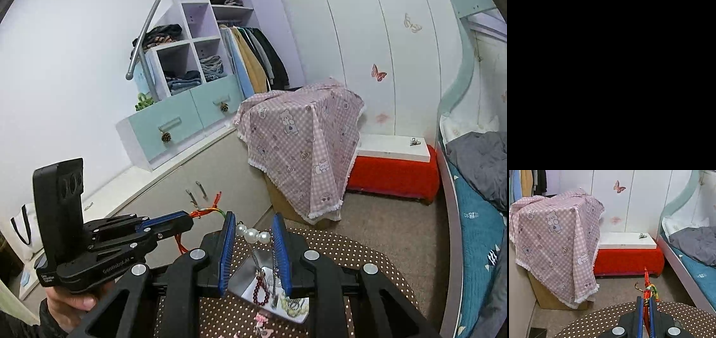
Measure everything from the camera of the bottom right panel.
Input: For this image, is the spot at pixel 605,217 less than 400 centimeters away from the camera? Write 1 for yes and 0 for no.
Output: 1
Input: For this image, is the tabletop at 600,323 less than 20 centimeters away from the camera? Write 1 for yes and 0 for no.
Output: 0
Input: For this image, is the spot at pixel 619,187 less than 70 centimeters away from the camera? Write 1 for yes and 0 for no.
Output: 0
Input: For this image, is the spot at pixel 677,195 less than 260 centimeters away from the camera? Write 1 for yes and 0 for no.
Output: 1
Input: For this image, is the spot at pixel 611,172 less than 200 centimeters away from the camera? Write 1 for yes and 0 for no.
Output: 1
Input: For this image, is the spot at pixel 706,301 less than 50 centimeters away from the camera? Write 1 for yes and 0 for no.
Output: 0
